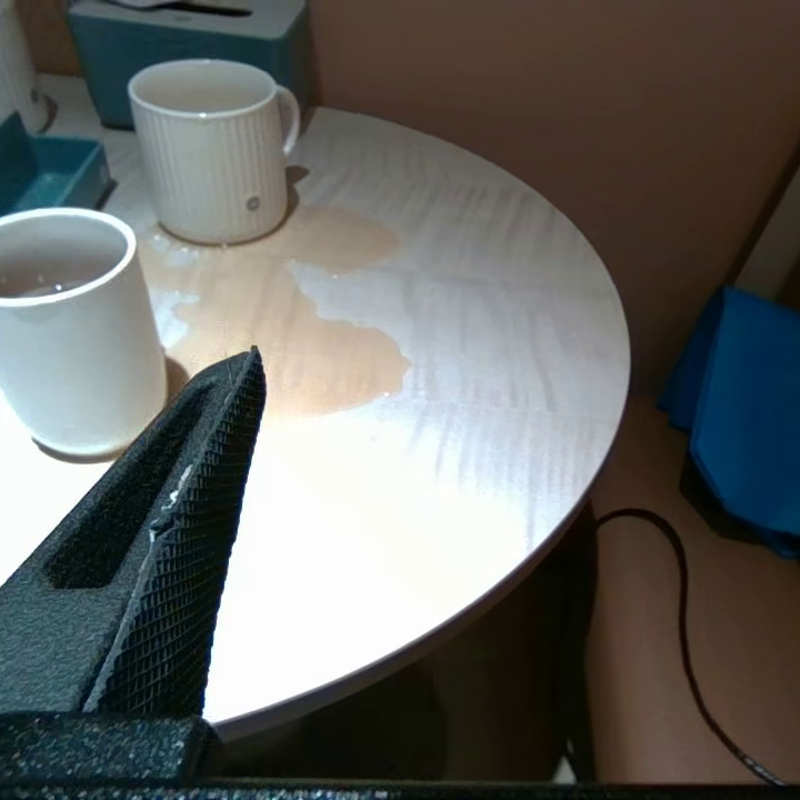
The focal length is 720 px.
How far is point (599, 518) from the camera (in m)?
0.701
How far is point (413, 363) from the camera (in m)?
0.429
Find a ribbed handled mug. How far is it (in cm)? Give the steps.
Location: (211, 150)
Opposite edges: (208, 59), (234, 244)
Span in pixels = sqrt((234 - 208)^2 + (244 - 59)^2) = 187 px
Physical span: about 12.6 cm
Distance from the camera = focal length * physical span / span in pixels = 720 * 12.6 / 187 = 48.5 cm
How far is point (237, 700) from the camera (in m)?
0.275
